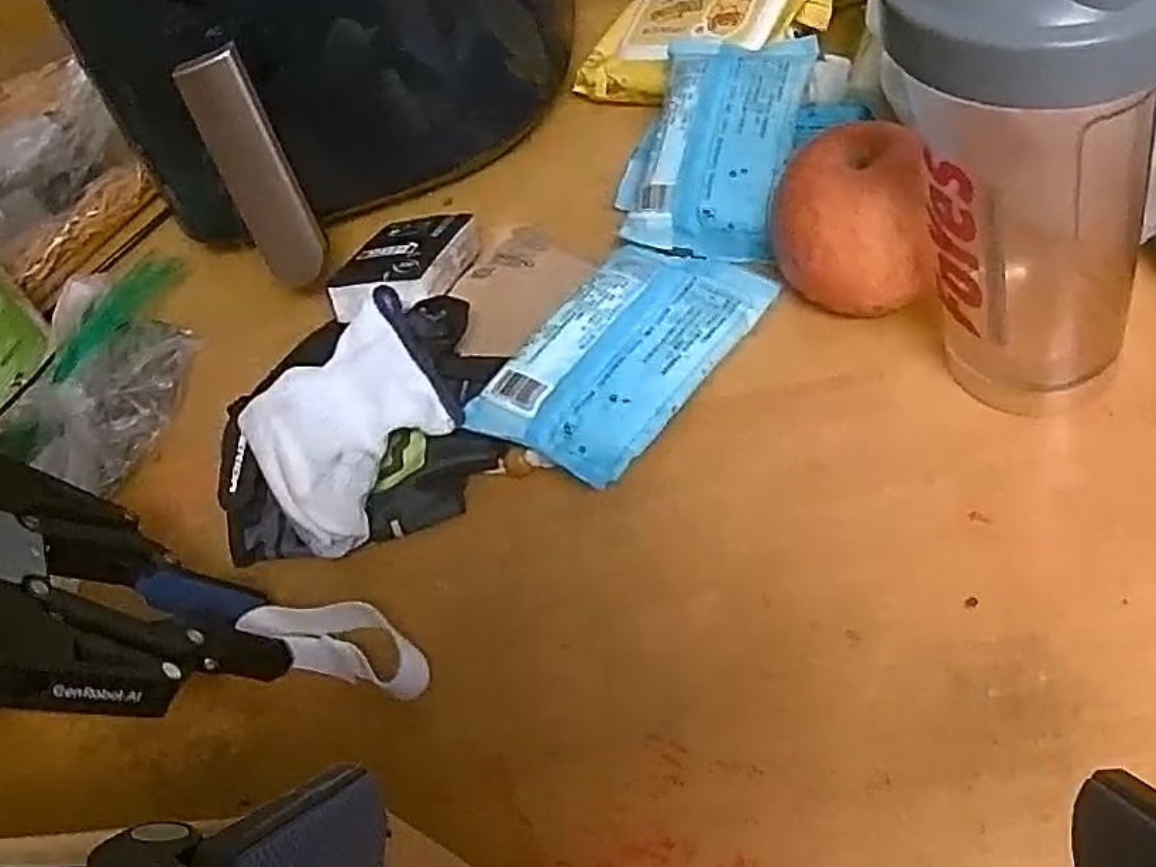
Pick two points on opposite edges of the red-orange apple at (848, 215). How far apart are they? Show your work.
True span ≈ 7.5 cm
Edge pixels: (841, 125), (857, 316)
Span in pixels = √((857 - 841)² + (316 - 125)²) = 192 px
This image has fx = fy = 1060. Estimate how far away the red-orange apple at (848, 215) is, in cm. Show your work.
Distance from the camera = focal length × true span / span in pixels = 1060 × 7.5 / 192 = 41.4 cm
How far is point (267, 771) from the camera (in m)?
0.358
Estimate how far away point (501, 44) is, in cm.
48.8
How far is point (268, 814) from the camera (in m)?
0.108
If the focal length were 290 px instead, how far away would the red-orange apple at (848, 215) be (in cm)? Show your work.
Distance from the camera = focal length × true span / span in pixels = 290 × 7.5 / 192 = 11.3 cm
